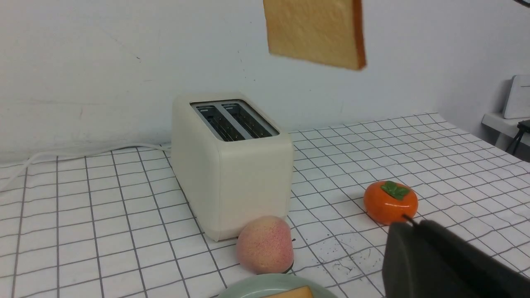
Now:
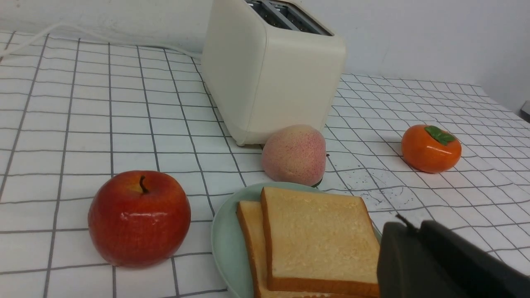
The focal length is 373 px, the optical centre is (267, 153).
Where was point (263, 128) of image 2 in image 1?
[233, 225]
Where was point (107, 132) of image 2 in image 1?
[94, 257]
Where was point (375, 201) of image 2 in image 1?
[346, 270]
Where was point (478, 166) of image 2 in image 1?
[439, 205]
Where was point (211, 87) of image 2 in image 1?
[183, 186]
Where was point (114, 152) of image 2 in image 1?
[103, 278]
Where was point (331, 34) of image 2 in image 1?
[277, 131]
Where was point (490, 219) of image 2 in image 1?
hidden
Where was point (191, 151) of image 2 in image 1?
[172, 258]
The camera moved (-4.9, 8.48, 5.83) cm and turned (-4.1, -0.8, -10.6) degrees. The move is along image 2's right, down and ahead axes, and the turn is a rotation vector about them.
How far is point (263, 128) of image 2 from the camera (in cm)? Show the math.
Match in image 1: (233, 225)
Lens distortion: small
With the camera's turn undone = (233, 225) rotated by (4.1, 0.8, 10.6) degrees = (228, 191)
Shift in y = 191 - 128 = 63 px
Pixels from centre = 191 - 153 = 38 px
Depth = (focal length × move down - pixels from centre × move ahead) / shift = (373 × 8.48 - 38 × 5.83) / 63 = (3163.04 - 221.54) / 63 = 2941.5 / 63 = 46.7 cm
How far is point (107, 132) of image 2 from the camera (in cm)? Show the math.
Match in image 1: (94, 257)
Lens distortion: small
With the camera's turn undone = (94, 257) rotated by (4.1, 0.8, 10.6) degrees = (89, 196)
Shift in y = 196 - 132 = 64 px
Pixels from centre = 196 - 153 = 43 px
Depth = (focal length × move down - pixels from centre × move ahead) / shift = (373 × 8.48 - 43 × 5.83) / 64 = (3163.04 - 250.69) / 64 = 2912.35 / 64 = 45.5 cm
